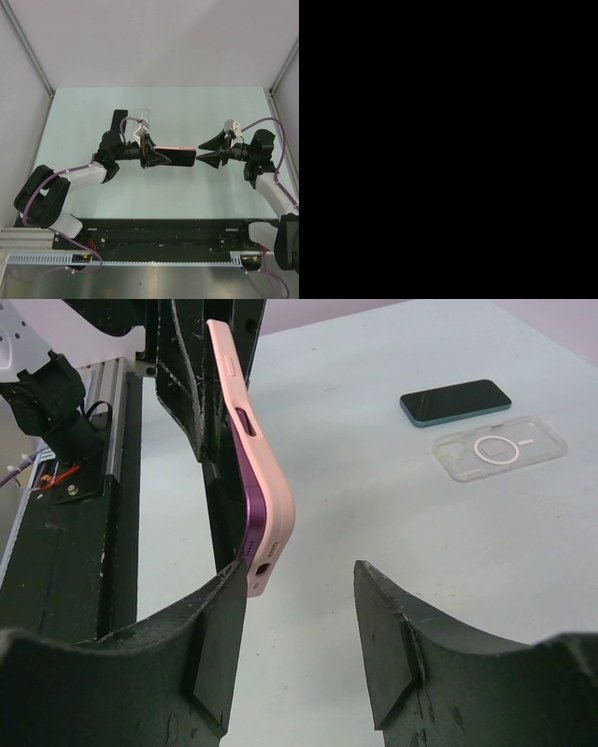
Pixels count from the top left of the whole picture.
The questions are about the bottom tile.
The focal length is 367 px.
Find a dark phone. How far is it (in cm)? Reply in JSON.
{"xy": [455, 401], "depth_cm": 52.8}
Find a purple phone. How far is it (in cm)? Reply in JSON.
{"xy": [250, 509], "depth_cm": 13.7}
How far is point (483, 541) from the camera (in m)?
0.387
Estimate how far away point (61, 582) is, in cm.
41.3
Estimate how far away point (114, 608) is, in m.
0.398
